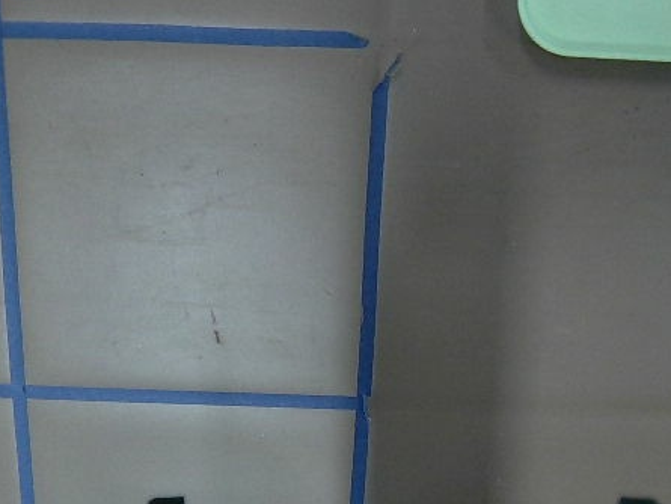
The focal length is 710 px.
Give the depth of the tray at (x=656, y=3) relative to the camera. Give it in inches.
17.2
Need depth of pixel (x=23, y=26) from the camera. Give it in inches.
17.5
depth from camera for pixel (x=441, y=485)
Give it in inches.
19.8
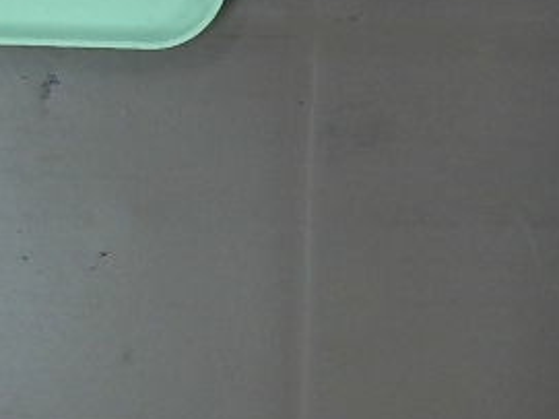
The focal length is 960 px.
Give the depth of pixel (x=372, y=143) relative to the camera. Give it in inches.
17.4
Need depth of pixel (x=77, y=120) from the camera. Give it in inches.
17.3
depth from camera for pixel (x=254, y=215)
Give it in inches.
17.6
